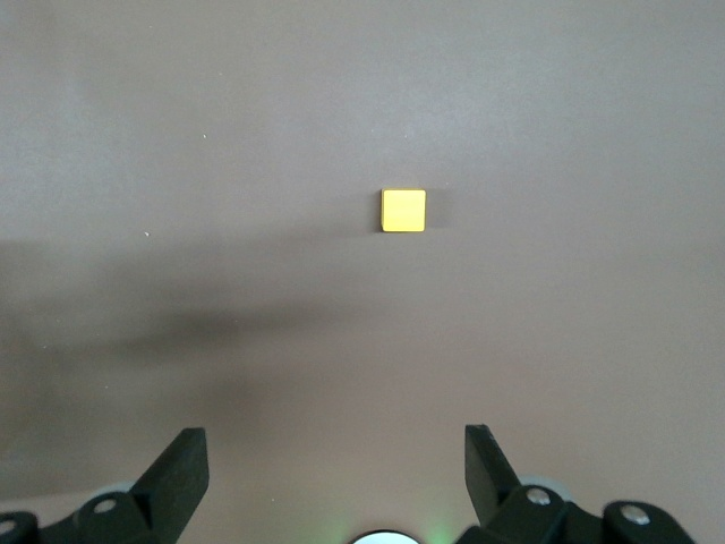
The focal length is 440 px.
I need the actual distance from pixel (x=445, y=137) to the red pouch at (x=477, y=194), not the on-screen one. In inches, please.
I can't find the red pouch in this picture.
From the camera, how far is the block at (x=404, y=212)? In inches, please.
21 in.
the depth at pixel (x=197, y=354)? In inches, please.
24 in.
